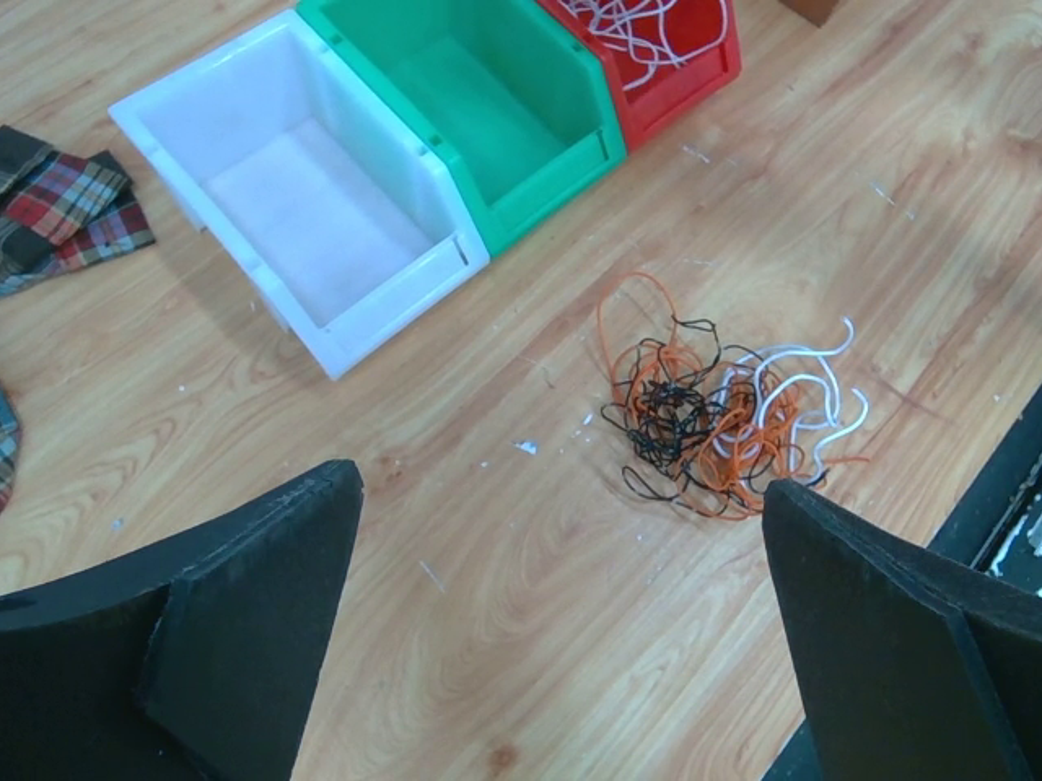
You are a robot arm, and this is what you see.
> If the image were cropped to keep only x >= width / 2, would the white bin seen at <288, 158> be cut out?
yes
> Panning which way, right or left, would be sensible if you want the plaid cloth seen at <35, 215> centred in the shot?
left
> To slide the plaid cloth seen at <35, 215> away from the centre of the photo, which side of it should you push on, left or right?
right
